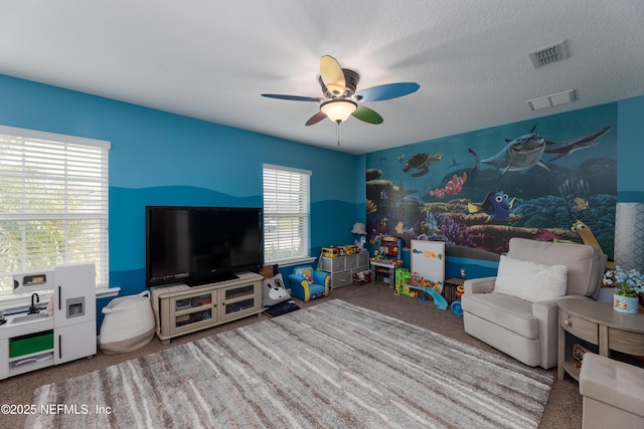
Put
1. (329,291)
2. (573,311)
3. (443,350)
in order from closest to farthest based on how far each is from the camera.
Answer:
(573,311) → (443,350) → (329,291)

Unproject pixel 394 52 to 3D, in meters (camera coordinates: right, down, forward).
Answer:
(0.55, -1.22, 1.96)

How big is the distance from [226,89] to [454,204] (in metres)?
3.57

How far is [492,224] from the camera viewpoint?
3736 mm

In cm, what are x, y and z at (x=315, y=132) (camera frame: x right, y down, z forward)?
(-10, -124, 392)

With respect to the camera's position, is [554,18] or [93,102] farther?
[93,102]

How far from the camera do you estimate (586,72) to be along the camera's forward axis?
224 centimetres

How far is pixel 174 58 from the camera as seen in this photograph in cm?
206

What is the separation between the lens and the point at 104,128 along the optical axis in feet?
9.01

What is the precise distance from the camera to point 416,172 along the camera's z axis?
457 centimetres

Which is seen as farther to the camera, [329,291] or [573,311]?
[329,291]

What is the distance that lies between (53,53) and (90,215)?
1.46 m

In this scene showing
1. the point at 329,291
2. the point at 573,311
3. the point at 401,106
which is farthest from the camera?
the point at 329,291

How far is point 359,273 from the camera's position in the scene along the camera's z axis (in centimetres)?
476

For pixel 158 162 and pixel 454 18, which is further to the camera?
pixel 158 162

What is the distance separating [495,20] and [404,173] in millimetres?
3154

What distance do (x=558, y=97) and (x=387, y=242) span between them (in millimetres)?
3045

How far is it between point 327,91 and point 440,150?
9.56ft

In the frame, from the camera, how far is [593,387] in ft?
4.74

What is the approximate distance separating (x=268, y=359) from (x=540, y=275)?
270cm

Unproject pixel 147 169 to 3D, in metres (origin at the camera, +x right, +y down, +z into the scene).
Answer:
(-2.01, -0.52, 3.00)

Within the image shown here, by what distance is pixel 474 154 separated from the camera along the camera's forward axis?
12.8 feet

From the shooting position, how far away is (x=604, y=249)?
9.64ft
